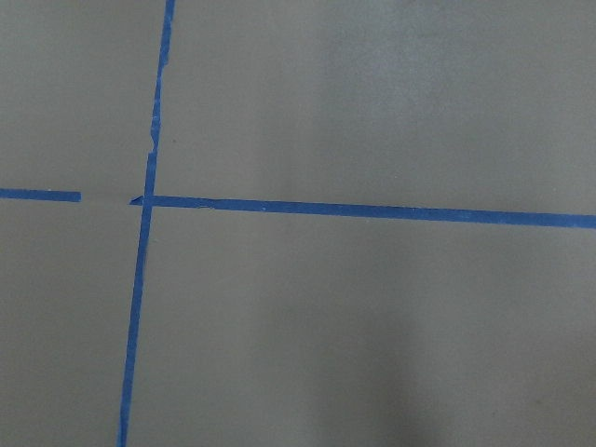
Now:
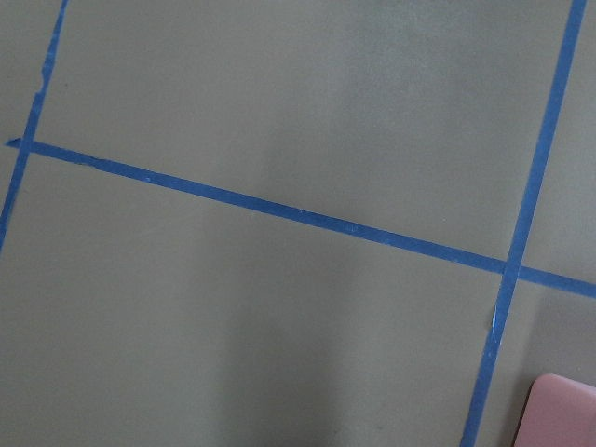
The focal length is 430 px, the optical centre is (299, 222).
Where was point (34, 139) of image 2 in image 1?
[154, 194]
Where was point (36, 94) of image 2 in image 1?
[149, 154]
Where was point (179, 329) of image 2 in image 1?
[319, 340]
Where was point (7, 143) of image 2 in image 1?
[131, 203]
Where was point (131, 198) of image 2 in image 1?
[252, 229]
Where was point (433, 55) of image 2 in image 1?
[506, 43]
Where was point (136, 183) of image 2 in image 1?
[253, 215]
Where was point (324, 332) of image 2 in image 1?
[460, 318]
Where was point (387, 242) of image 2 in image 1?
[503, 221]
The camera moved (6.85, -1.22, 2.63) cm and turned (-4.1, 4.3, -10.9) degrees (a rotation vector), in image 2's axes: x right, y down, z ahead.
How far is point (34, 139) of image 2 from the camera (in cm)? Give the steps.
In image 1: (154, 194)
Lens distortion: small
Without the rotation = (154, 194) rotated by (4.1, -4.3, 10.9) degrees = (127, 131)
Parallax in x = 127 - 34 = 93 px
Pixels from centre = 127 - 299 = -172 px
Depth = (focal length * move right - pixels from centre * move ahead) / parallax = (430 * 6.85 - (-172) * 2.63) / 93 = (2945.5 - (-452.36)) / 93 = 3397.86 / 93 = 36.5 cm
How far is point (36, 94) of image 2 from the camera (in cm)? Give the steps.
In image 1: (149, 154)
Lens distortion: small
Without the rotation = (149, 154) rotated by (4.1, -4.3, 10.9) degrees = (129, 88)
Parallax in x = 129 - 36 = 93 px
Pixels from centre = 129 - 299 = -170 px
Depth = (focal length * move right - pixels from centre * move ahead) / parallax = (430 * 6.85 - (-170) * 2.63) / 93 = (2945.5 - (-447.1)) / 93 = 3392.6 / 93 = 36.5 cm
